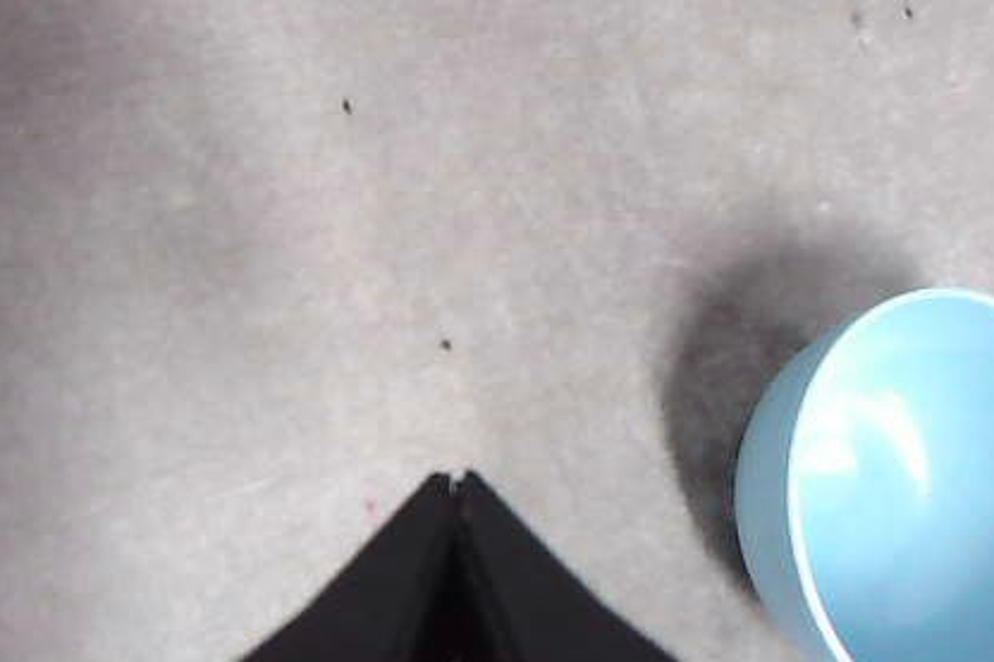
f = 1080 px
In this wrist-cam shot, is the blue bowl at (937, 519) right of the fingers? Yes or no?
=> yes
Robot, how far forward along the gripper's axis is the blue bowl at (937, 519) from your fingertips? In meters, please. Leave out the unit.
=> 0.185
